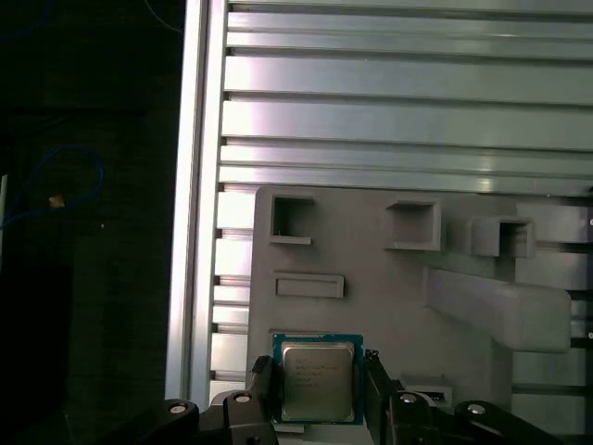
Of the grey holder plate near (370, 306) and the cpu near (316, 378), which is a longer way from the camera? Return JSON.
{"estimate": "grey holder plate"}
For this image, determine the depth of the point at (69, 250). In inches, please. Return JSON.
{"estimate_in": 46.1}
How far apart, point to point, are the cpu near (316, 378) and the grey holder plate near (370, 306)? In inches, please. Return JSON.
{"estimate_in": 6.3}
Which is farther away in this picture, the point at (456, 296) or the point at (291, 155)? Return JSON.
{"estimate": "point at (291, 155)"}
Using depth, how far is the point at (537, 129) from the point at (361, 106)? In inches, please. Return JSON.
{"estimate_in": 6.0}
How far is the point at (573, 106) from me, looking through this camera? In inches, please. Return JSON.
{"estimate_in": 12.3}
